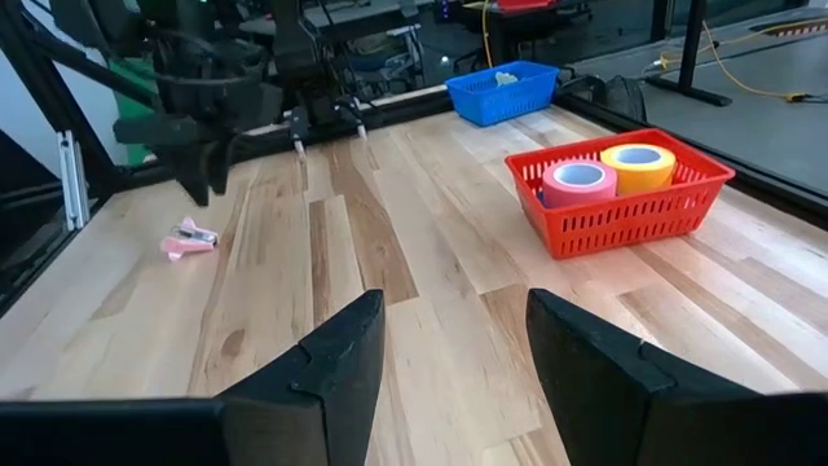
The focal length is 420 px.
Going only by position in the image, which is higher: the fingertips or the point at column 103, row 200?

the point at column 103, row 200

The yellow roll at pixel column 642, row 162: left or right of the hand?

right

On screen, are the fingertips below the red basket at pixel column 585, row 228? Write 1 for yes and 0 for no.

1

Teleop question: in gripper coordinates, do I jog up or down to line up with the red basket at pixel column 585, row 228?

down

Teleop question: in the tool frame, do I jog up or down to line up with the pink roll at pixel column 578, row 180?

down

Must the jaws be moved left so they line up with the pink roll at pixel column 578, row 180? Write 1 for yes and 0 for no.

0

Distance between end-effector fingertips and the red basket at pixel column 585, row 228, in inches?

approx. 10.2 in

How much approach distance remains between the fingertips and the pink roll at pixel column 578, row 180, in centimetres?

approx. 25.8 cm

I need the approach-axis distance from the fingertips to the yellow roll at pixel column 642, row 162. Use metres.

approx. 0.271 m

